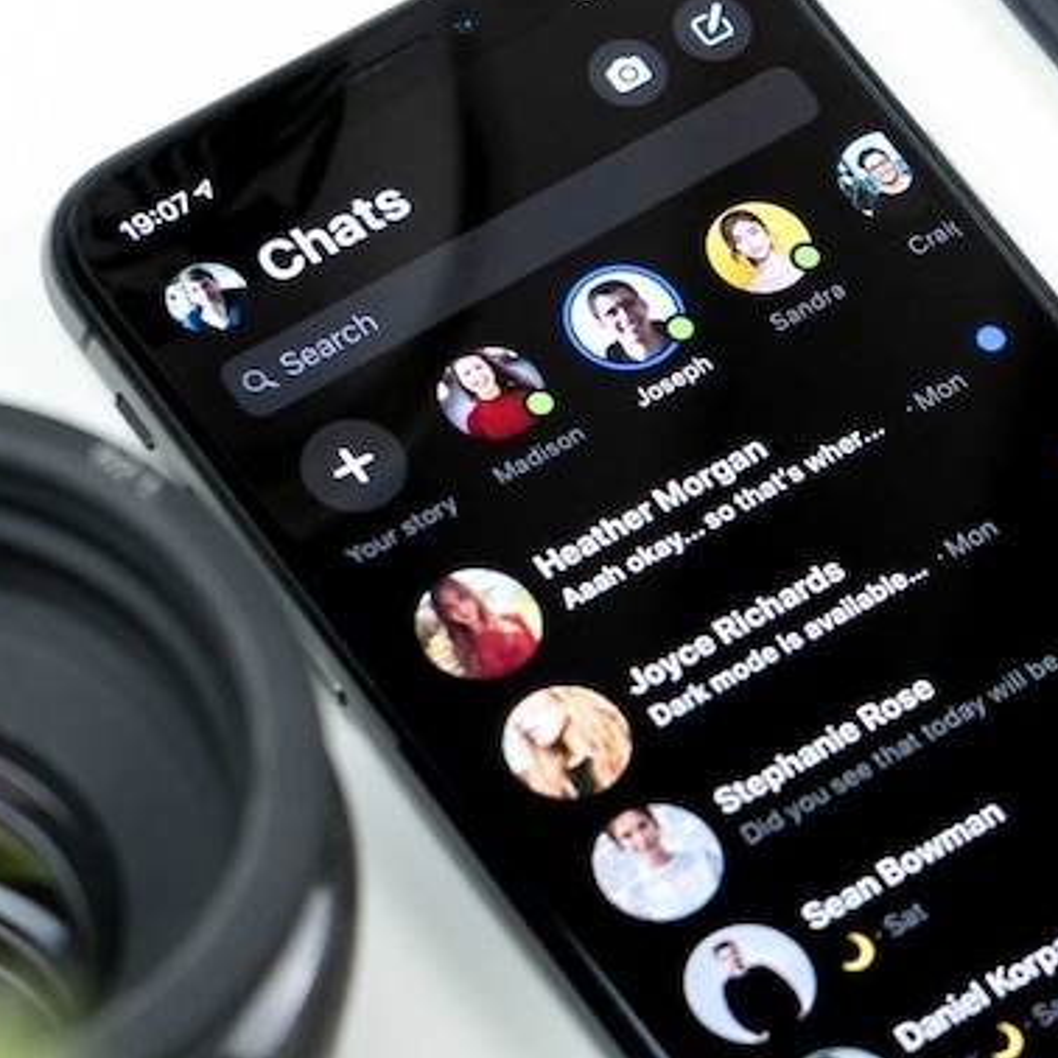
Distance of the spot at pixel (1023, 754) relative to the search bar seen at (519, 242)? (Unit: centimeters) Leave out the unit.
6.4

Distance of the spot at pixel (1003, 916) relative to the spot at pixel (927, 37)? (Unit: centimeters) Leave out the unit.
9.2

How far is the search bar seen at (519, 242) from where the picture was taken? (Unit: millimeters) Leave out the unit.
451

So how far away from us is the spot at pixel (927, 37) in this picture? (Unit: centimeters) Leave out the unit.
47.5

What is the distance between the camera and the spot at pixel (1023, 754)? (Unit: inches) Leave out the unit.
17.2

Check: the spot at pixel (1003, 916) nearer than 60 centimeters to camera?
yes

